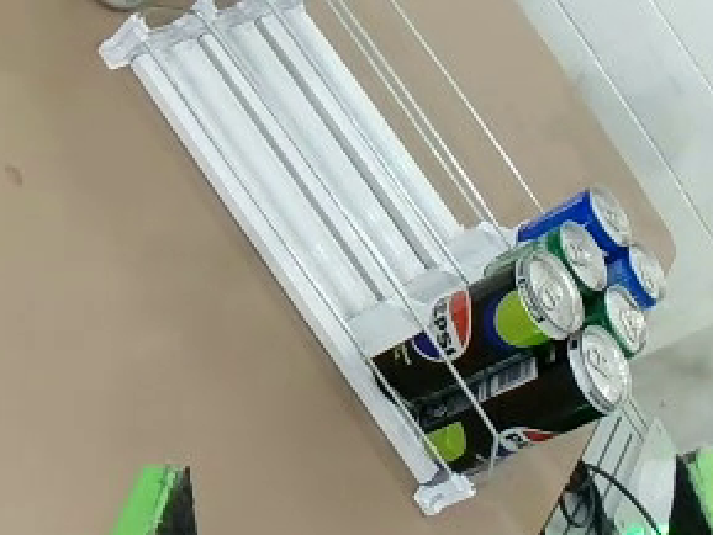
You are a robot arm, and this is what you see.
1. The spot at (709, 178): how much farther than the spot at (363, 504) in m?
1.459 meters.
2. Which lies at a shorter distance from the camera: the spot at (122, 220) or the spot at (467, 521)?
The spot at (122, 220).
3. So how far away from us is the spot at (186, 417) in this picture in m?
0.483 meters.
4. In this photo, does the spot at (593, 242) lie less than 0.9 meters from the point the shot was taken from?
Yes.
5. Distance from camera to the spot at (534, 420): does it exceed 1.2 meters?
No.
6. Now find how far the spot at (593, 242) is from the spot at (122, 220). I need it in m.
0.313 meters.
